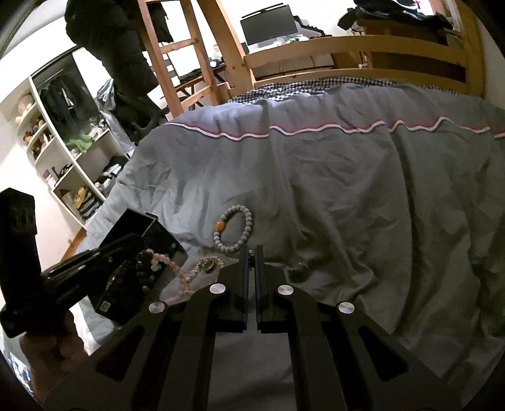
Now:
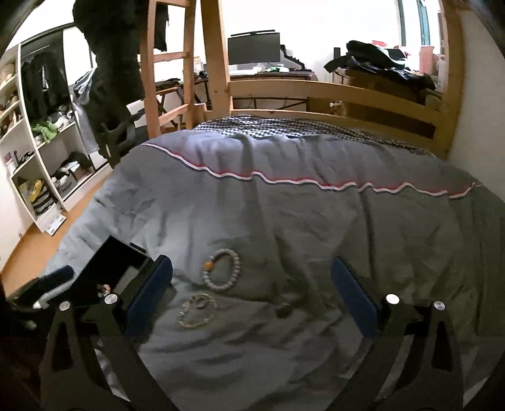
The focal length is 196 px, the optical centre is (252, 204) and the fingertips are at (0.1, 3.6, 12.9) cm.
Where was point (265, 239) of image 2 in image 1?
[278, 188]
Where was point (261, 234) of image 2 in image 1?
[274, 183]
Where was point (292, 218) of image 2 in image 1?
[311, 164]
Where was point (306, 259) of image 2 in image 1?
[328, 207]
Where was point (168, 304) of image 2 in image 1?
[178, 271]
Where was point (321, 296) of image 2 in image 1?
[347, 253]
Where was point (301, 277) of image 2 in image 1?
[322, 229]
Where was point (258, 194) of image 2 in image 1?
[272, 144]
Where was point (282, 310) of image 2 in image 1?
[297, 273]
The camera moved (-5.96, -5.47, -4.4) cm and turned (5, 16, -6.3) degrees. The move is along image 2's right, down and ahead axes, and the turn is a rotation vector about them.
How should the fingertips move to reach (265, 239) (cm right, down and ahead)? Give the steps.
Same point in image 1: (278, 188)
Lens distortion: small
Corrected for the turn = (278, 188) rotated by (-5, -16, 6.3) degrees = (224, 205)
Parallax in x = 224 - 265 = -41 px
Pixels from centre = 224 - 252 = -28 px
Depth = (focal length * move right - pixels from centre * move ahead) / parallax = (196 * (-5.96) - (-28) * (-4.4)) / (-41) = (-1168.16 - 123.2) / (-41) = -1291.36 / (-41) = 31.5 cm
Right of the camera = (x - centre x) * depth / focal length = (265 - 252) * 31.5 / 196 = 2.1 cm
Down from the camera = (y - centre y) * depth / focal length = (239 - 204) * 31.5 / 196 = 5.6 cm
From the fingertips = (right, down, depth) - fingertips = (2.1, 5.6, 31.5) - (0.1, 3.6, 12.9) = (2.0, 2.0, 18.6) cm
Between the fingers? no
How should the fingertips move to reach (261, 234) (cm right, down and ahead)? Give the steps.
Same point in image 1: (274, 183)
Lens distortion: small
Corrected for the turn = (274, 183) rotated by (-5, -16, 6.3) degrees = (220, 200)
Parallax in x = 220 - 261 = -41 px
Pixels from centre = 220 - 252 = -32 px
Depth = (focal length * move right - pixels from centre * move ahead) / parallax = (196 * (-5.96) - (-32) * (-4.4)) / (-41) = (-1168.16 - 140.8) / (-41) = -1308.96 / (-41) = 31.9 cm
Right of the camera = (x - centre x) * depth / focal length = (261 - 252) * 31.9 / 196 = 1.5 cm
Down from the camera = (y - centre y) * depth / focal length = (234 - 204) * 31.9 / 196 = 4.9 cm
From the fingertips = (right, down, depth) - fingertips = (1.5, 4.9, 31.9) - (0.1, 3.6, 12.9) = (1.4, 1.3, 19.0) cm
Between the fingers? no
